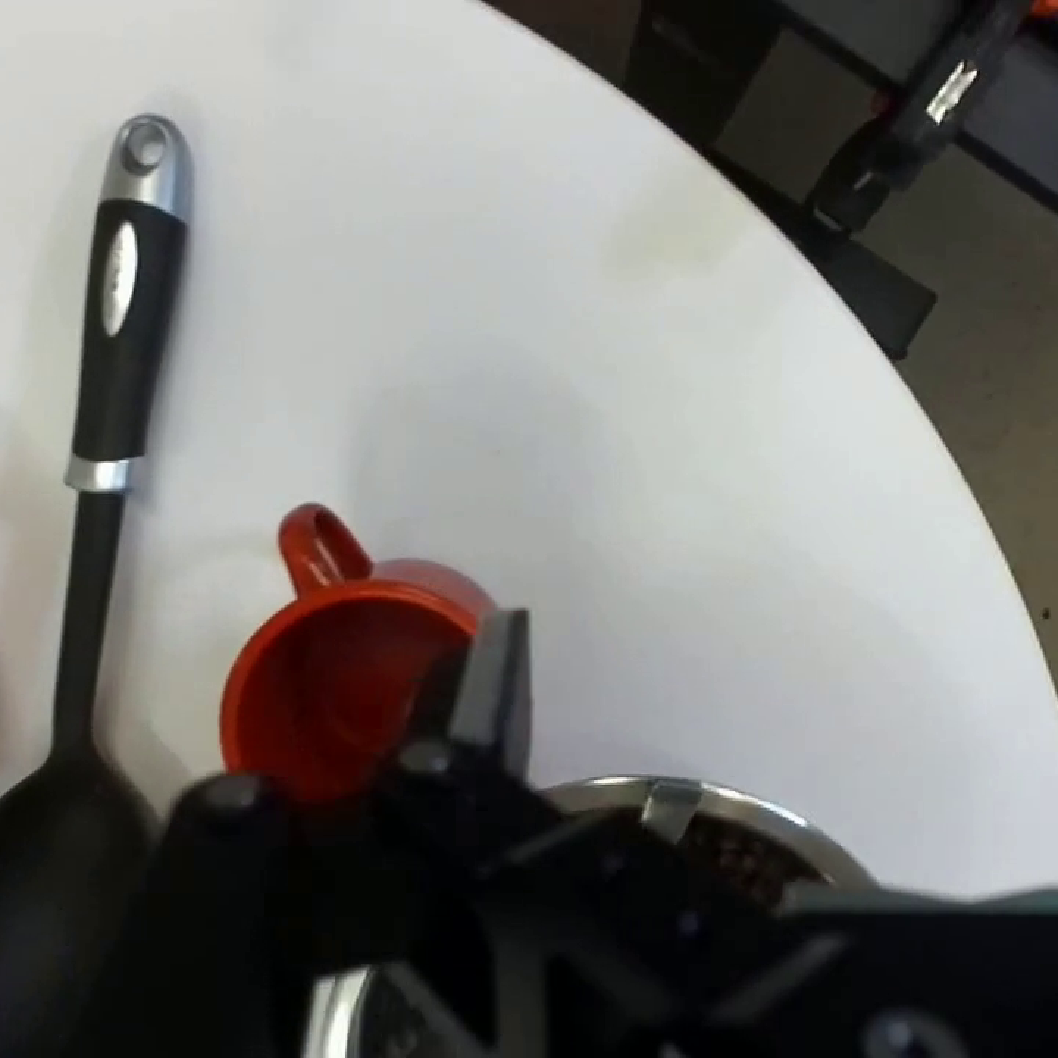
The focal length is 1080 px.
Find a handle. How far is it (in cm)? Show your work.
Location: (137, 252)
Endpoints: (97, 490), (159, 118)
Size in pixels = sqrt((159 - 97)^2 + (490 - 118)^2) = 377 px
Real size: about 12.9 cm
Distance = focal length * real size / size in pixels = 1080 * 12.9 / 377 = 37.0 cm
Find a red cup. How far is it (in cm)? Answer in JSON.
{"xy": [346, 648], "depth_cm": 40.4}
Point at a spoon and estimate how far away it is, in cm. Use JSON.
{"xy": [52, 861], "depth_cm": 38.7}
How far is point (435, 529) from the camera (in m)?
0.402
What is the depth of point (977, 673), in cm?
41.3
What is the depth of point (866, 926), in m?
0.092
